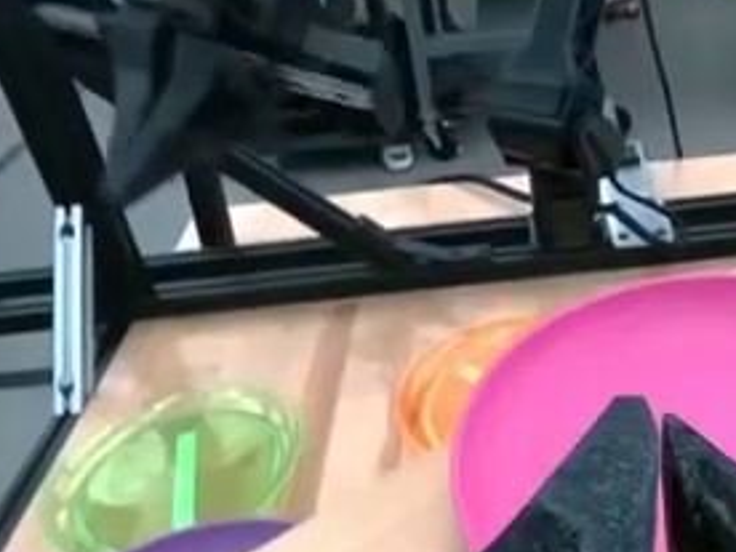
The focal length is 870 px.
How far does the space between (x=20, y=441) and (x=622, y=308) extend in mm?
1970

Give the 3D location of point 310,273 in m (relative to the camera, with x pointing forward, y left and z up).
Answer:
(0.731, 0.042, 0.002)

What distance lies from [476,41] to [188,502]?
2.488 metres

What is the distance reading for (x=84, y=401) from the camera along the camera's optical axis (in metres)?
0.666

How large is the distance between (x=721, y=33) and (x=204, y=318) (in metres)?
3.301

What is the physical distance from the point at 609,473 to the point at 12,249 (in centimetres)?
294.6

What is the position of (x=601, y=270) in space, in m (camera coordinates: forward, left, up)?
(0.670, -0.186, 0.004)

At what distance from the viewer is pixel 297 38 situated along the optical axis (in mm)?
383

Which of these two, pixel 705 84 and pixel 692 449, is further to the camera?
pixel 705 84

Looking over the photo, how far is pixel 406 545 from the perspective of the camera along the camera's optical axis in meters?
0.300

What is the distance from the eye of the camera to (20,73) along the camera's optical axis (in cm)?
64.8

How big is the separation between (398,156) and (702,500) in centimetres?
281.8

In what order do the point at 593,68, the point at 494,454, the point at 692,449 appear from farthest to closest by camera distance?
the point at 593,68 → the point at 494,454 → the point at 692,449

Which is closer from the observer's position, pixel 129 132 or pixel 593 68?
pixel 129 132

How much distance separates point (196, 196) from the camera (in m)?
0.781

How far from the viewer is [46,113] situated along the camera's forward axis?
2.171 feet

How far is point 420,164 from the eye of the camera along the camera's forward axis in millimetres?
2813

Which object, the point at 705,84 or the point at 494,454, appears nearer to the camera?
the point at 494,454

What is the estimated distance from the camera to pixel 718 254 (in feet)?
2.132

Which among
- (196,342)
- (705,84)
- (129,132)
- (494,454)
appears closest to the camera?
(494,454)

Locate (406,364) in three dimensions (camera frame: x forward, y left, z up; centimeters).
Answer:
(62.7, -3.0, -6.3)

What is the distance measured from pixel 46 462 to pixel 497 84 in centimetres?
39.8

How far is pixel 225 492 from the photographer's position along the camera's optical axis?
21.90 inches
